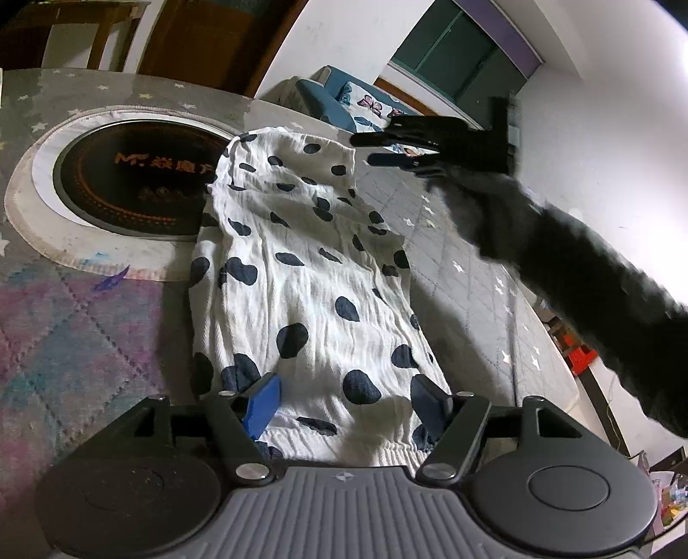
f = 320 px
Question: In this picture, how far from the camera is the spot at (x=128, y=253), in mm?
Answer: 177 millimeters

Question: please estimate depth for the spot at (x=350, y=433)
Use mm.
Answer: 165 millimeters

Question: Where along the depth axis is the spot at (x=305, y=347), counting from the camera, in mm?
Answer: 170 millimeters

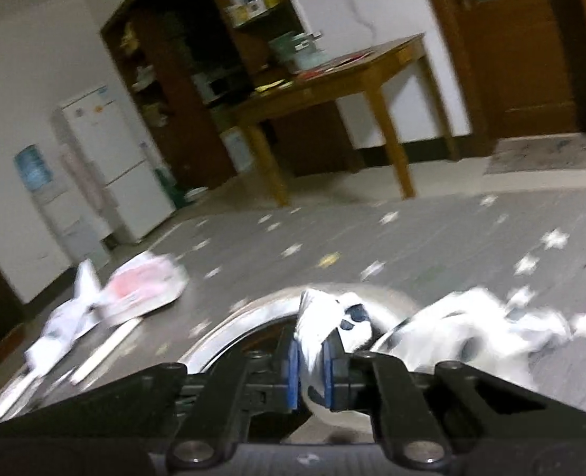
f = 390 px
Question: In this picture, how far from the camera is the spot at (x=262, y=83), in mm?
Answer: 2718 millimeters

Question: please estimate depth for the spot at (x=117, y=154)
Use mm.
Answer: 3286 millimeters

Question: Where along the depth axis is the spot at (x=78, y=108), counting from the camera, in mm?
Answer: 2954 millimeters

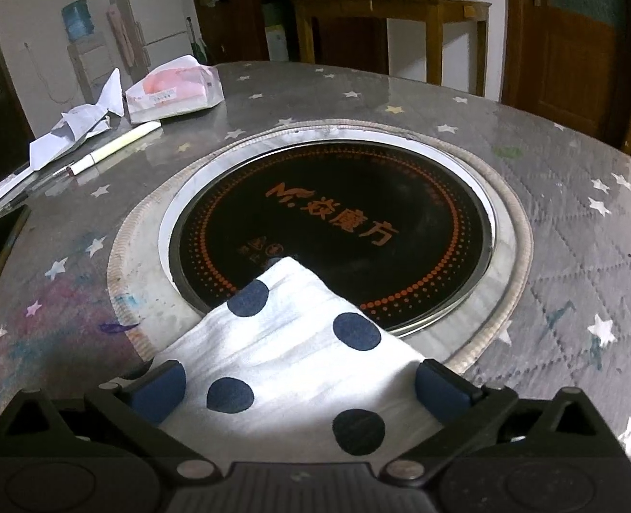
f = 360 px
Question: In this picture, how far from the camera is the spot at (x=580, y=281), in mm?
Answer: 186 millimeters

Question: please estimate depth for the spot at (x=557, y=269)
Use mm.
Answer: 196 millimeters

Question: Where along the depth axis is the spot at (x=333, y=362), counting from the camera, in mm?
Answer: 128 millimeters

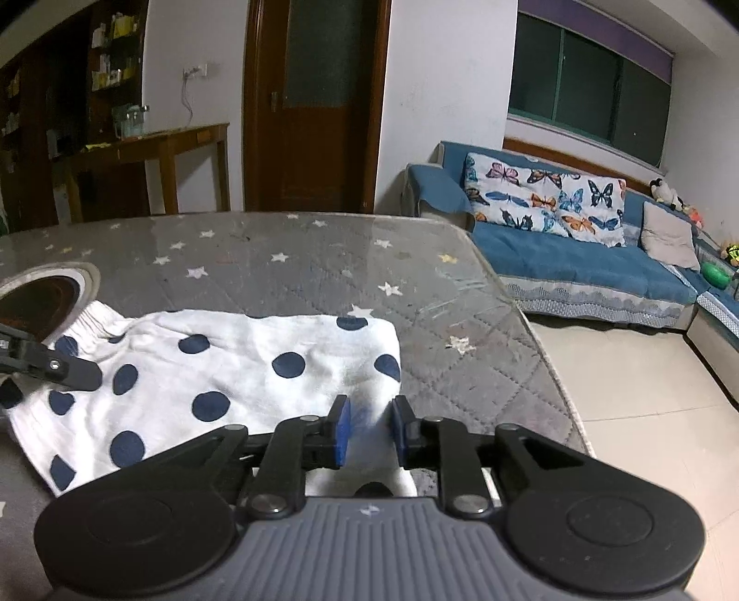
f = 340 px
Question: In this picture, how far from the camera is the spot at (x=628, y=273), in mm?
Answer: 1391 millimeters

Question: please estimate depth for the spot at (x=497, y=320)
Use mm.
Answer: 308 millimeters

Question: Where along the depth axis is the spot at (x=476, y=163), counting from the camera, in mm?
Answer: 1732 millimeters

